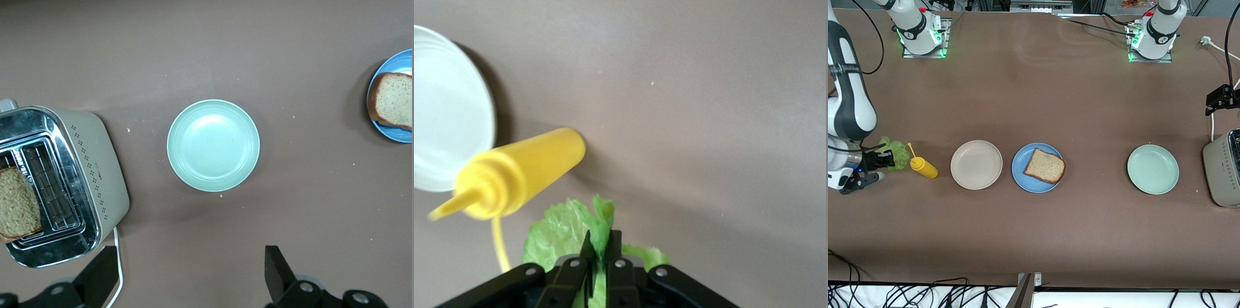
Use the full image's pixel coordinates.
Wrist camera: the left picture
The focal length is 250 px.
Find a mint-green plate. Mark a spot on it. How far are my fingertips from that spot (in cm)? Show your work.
Where the fingertips would meet: pixel (192, 251), depth ≈ 16.4 cm
Mint-green plate: pixel (212, 146), depth ≈ 55.1 cm
Forward = object depth - fingertip depth = 55.1 - 16.4 = 38.7 cm
Right of the fingertips ≈ 2.1 cm
Down from the fingertips ≈ -8.6 cm
Straight-line distance = √(forward² + right² + down²) = √(38.7² + 2.1² + (-8.6)²) = 39.7 cm
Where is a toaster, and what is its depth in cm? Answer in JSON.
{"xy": [97, 173], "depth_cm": 43.0}
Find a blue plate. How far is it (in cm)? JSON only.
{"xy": [397, 63], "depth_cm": 53.0}
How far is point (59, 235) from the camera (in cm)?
38.8
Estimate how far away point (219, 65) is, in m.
0.54
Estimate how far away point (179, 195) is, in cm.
57.2
